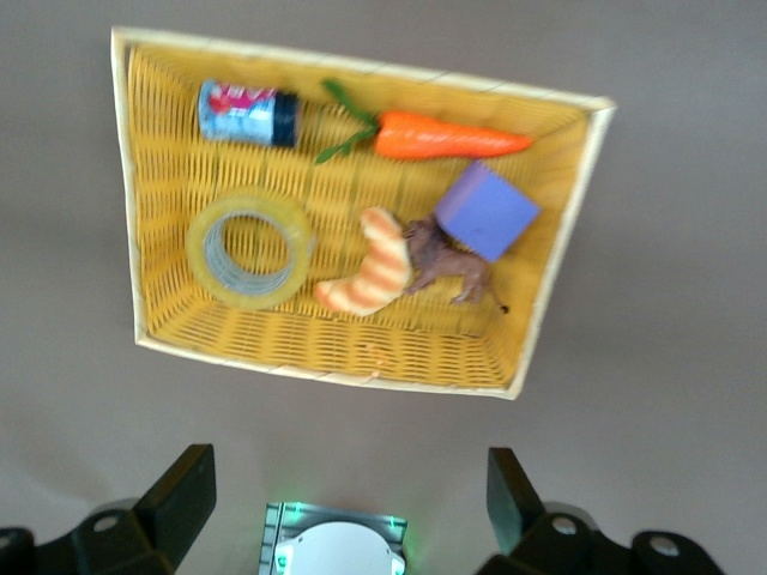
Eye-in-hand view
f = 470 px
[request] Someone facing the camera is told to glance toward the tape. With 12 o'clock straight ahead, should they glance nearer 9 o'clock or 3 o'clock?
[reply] 3 o'clock
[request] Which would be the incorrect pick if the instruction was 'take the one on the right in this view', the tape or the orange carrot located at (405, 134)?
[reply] the tape
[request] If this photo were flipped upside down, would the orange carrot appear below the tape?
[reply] yes
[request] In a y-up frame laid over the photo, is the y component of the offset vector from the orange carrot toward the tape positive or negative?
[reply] negative
